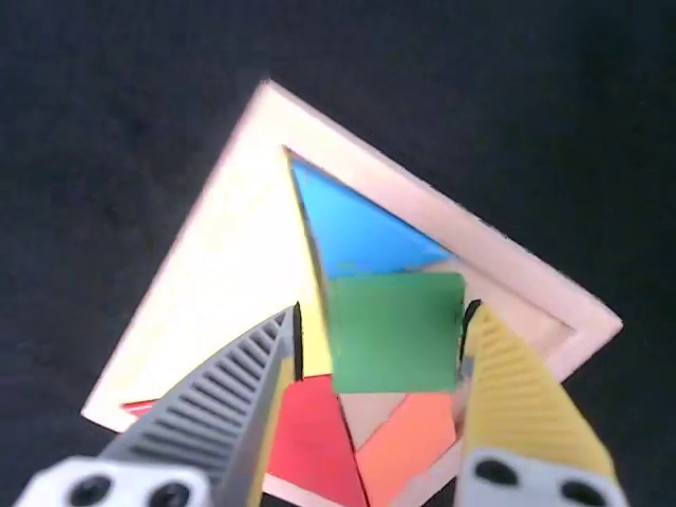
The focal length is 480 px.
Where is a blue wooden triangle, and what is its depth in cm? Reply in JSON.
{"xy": [359, 227], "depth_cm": 12.7}
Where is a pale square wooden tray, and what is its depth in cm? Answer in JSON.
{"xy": [227, 227], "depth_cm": 12.9}
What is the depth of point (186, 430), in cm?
8.5
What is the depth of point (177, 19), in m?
0.113
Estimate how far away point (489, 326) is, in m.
0.115
